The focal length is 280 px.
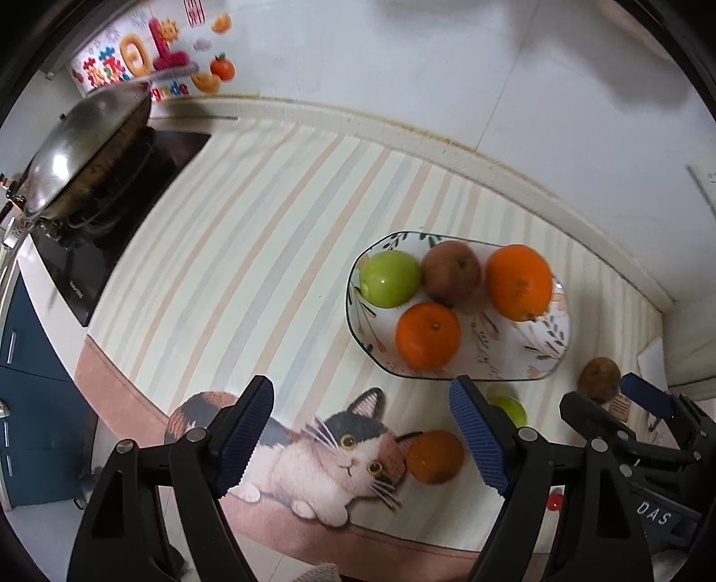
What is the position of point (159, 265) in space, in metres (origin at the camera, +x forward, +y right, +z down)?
(0.303, -0.275, -0.052)

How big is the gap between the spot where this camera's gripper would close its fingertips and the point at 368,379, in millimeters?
150

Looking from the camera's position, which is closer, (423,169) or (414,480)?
(414,480)

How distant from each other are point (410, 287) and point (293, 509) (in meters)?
0.263

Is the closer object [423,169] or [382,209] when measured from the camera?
[382,209]

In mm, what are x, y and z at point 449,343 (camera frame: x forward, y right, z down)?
(236, 81, 35)

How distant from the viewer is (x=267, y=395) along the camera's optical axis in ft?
0.353

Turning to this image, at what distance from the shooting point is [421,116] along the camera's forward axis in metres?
0.310

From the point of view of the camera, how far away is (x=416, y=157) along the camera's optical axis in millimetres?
369

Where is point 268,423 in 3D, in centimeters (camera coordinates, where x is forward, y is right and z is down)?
(25.5, -9.5, 12.4)

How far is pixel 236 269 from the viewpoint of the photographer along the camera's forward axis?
30.5 cm

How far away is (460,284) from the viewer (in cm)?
24.4

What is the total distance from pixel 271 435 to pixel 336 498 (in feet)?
0.310

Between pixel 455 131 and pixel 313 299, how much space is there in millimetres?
297

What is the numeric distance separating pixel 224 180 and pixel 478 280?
372 millimetres

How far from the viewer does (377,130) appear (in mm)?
350

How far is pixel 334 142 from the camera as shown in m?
0.374

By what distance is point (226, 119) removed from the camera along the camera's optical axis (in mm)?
399

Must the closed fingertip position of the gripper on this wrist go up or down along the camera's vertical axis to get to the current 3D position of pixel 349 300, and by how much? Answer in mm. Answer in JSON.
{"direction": "up", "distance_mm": 38}

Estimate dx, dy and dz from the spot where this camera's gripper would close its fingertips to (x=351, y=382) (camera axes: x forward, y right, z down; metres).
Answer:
(0.142, -0.008, 0.045)

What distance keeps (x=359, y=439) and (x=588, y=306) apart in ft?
1.228

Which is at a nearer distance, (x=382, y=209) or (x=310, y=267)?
(x=310, y=267)

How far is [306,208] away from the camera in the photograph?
334 millimetres

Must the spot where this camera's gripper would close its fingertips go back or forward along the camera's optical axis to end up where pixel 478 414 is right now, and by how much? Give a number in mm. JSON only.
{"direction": "back", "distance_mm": 46}

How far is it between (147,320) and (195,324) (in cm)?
8.4
